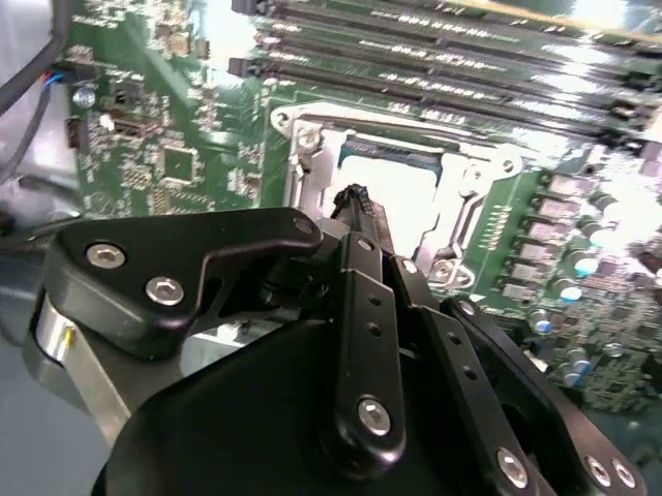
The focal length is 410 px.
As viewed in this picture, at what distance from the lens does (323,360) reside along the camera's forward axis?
0.082m

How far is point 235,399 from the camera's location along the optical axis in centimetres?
6.6

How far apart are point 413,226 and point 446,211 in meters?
0.015

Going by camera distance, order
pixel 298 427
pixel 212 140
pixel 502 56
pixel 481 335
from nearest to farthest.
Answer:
pixel 298 427 → pixel 481 335 → pixel 502 56 → pixel 212 140

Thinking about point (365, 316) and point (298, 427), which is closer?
point (298, 427)

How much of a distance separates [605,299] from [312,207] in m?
0.143

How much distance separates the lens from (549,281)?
19.0cm

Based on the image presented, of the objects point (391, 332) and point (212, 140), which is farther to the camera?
point (212, 140)

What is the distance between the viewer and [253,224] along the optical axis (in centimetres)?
10.6

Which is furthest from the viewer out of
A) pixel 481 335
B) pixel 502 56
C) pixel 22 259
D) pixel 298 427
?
pixel 22 259

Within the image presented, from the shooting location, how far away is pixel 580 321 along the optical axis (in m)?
0.197

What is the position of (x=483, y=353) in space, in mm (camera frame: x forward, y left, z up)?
(110, -42, -30)

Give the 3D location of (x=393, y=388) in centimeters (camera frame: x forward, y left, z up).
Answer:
(7.2, -1.1, -2.5)

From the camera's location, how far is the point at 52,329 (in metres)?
0.074

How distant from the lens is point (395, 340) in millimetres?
85

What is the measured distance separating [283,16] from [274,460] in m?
0.146

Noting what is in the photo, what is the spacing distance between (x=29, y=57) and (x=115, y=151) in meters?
0.056

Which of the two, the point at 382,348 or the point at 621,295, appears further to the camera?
the point at 621,295

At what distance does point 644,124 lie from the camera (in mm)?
142

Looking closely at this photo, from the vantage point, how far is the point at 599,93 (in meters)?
0.149

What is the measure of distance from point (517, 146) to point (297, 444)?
0.147m

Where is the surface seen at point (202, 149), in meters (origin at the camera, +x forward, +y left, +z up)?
(0.182, 0.057, 0.043)

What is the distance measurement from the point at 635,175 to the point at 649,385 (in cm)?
11.7
